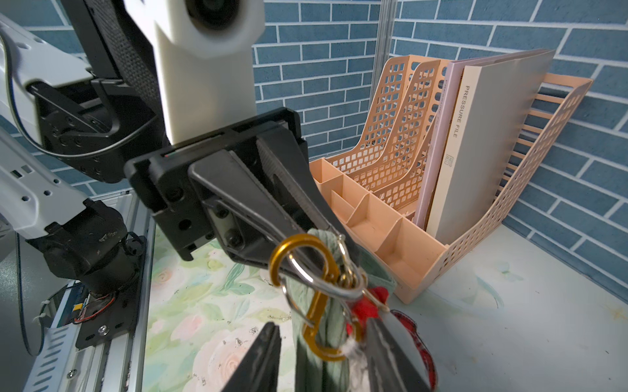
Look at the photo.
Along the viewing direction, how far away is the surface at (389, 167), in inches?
21.9 in
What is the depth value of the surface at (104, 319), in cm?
34.3 cm
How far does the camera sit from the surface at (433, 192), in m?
0.327 m
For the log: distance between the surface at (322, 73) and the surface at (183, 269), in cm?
59.4 cm
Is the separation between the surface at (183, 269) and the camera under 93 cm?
yes
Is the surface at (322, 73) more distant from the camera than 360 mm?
yes
